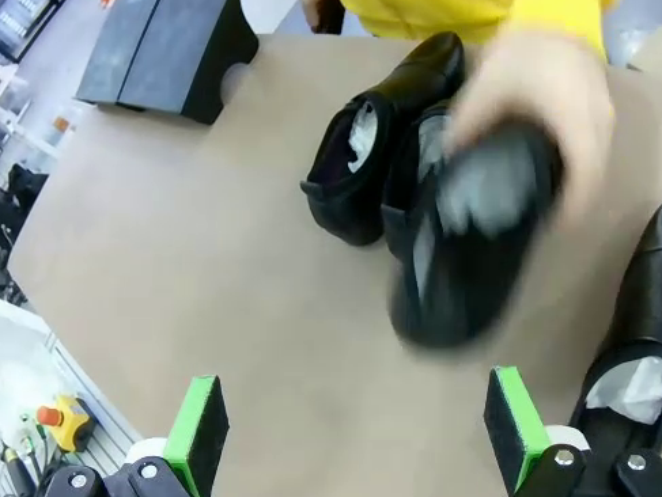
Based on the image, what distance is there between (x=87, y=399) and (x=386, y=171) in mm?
728

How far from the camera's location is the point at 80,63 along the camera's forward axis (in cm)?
342.3

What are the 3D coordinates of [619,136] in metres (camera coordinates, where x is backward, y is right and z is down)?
(-0.410, 0.276, -0.108)

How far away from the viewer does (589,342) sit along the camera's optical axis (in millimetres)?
360

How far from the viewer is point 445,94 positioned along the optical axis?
0.49 m

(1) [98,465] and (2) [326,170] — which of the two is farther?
(1) [98,465]

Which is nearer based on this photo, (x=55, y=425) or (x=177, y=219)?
(x=177, y=219)

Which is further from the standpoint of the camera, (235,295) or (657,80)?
(235,295)

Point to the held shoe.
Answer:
(469,239)

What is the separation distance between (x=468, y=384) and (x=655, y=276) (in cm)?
17.9

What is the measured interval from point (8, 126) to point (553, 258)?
3358 mm

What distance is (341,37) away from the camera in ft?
2.16

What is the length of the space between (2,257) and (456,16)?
307.3cm

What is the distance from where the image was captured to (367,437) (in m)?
0.42

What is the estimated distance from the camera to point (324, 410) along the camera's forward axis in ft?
1.49

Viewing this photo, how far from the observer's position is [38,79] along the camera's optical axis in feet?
12.70

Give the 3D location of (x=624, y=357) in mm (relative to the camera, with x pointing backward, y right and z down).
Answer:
(-255, 176, 67)

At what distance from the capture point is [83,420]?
76.3 cm
